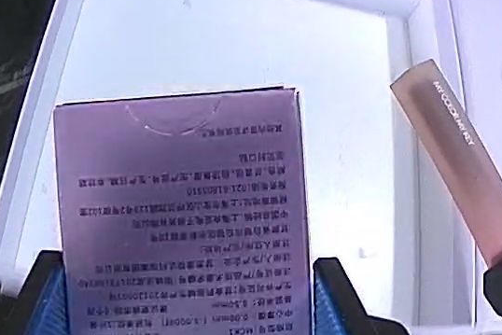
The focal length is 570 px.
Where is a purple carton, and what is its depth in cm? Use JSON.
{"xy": [183, 195], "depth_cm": 10.9}
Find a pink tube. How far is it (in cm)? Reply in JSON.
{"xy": [473, 183], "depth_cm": 14.3}
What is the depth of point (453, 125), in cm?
14.7
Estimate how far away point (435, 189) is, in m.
0.293
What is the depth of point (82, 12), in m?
0.340
